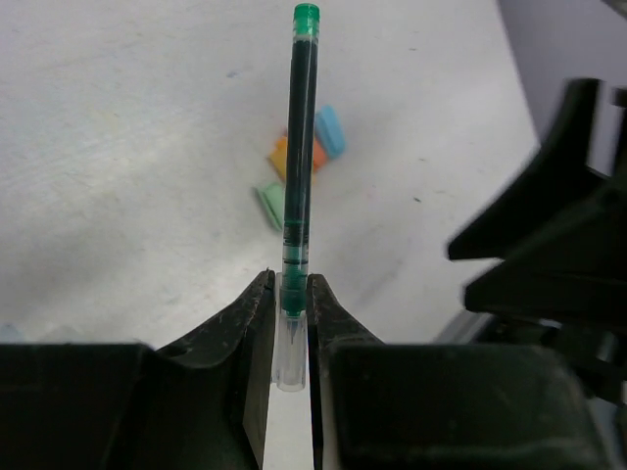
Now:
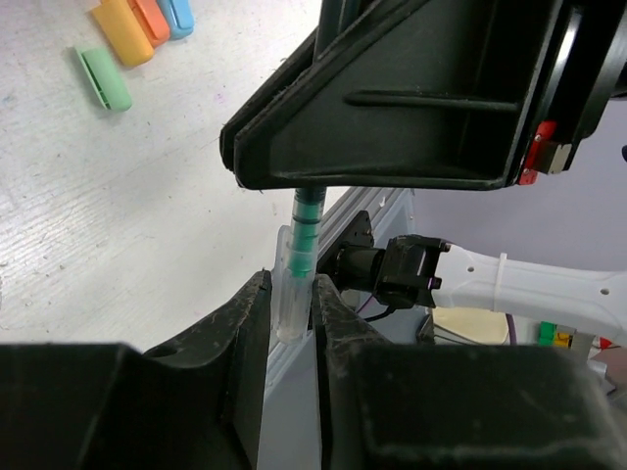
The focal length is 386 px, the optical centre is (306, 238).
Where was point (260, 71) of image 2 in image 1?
[405, 165]
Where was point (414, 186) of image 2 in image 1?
moved
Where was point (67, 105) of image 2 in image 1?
[252, 230]
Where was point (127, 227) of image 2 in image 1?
hidden
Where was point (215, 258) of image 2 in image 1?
hidden
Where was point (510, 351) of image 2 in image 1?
on the gripper
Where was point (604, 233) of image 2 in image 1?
out of view
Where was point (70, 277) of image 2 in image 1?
hidden
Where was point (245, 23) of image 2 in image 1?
[389, 126]
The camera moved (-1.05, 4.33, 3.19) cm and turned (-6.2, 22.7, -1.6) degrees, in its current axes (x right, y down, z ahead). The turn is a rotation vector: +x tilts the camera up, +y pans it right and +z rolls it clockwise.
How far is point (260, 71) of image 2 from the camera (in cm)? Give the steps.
In image 1: (405, 165)
Lens distortion: small
Without the rotation = (405, 165) rotated by (6.2, -22.7, 1.6) degrees = (253, 123)
Parallax in y = 123 - 71 = 52 px
Pixels from centre = 123 - 238 = -115 px
Depth = (focal length · move down - pixels from centre · move ahead) / parallax = (386 · 4.33 - (-115) · 3.19) / 52 = (1671.38 - (-366.85)) / 52 = 2038.23 / 52 = 39.2 cm
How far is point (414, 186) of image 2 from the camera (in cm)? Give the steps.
In image 1: it moved, so can't triangulate
Depth ≈ 11.6 cm
